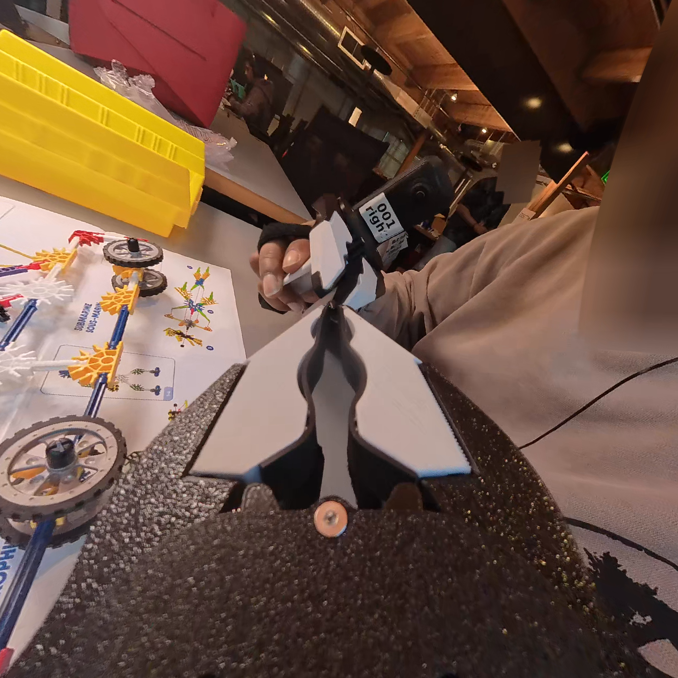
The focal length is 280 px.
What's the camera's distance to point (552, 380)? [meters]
0.236m
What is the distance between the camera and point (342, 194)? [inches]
44.2in
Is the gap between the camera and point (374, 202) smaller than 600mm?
yes
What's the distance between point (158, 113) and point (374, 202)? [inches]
18.4in
